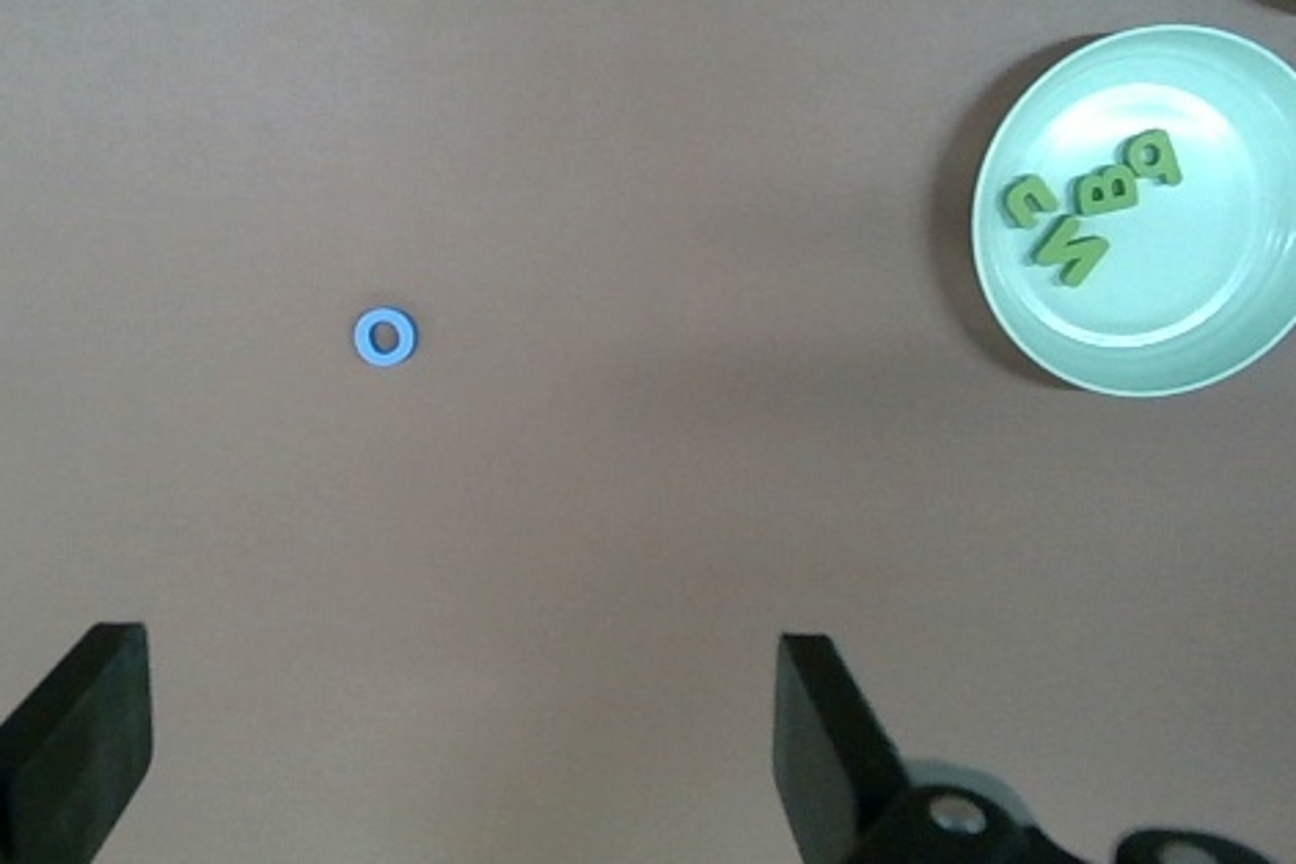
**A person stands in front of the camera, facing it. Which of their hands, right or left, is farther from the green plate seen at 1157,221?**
Right

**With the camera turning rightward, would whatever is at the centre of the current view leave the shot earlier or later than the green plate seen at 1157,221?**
Earlier

